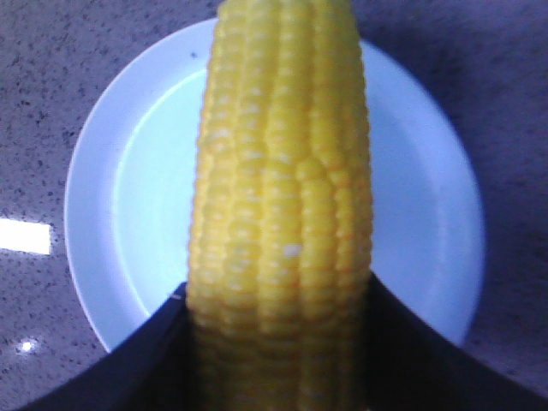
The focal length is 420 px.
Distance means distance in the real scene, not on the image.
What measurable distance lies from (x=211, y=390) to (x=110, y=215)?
0.547ft

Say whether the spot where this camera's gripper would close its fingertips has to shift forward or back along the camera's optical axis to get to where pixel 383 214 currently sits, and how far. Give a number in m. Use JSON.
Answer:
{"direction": "forward", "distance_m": 0.069}

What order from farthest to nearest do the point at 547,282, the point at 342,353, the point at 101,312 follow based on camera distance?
the point at 101,312 > the point at 547,282 > the point at 342,353

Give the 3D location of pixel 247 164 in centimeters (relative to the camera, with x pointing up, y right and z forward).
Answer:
(0.6, -0.5, 8.6)

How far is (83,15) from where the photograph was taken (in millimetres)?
228

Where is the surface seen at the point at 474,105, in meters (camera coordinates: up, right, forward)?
(0.038, 0.086, 0.179)

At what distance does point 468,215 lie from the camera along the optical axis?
163mm

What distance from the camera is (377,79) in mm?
173

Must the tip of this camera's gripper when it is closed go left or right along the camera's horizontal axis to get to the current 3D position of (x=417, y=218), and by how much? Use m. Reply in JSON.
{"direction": "right", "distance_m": 0.059}

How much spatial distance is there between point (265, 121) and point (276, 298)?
3.5 cm

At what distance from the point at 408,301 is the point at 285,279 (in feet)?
0.389

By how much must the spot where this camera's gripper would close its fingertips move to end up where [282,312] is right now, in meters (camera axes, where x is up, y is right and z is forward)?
(0.010, -0.001, -0.037)

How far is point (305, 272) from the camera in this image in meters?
0.082

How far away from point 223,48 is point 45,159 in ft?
0.592

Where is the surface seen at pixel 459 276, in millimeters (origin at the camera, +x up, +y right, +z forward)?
(-32, 74, 168)

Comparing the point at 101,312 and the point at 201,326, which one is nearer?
the point at 201,326

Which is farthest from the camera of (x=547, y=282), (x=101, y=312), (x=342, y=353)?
(x=101, y=312)

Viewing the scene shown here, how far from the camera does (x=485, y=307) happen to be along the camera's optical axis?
7.01 inches

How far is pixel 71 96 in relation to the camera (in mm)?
230

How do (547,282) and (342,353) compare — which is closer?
(342,353)

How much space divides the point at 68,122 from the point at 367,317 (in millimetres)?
201

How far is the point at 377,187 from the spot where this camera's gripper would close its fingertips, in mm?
90

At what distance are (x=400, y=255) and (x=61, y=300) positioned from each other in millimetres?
180

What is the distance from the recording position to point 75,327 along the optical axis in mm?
230

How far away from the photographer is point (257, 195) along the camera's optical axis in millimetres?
84

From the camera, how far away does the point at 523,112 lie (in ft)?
0.573

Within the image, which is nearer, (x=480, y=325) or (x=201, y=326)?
(x=201, y=326)
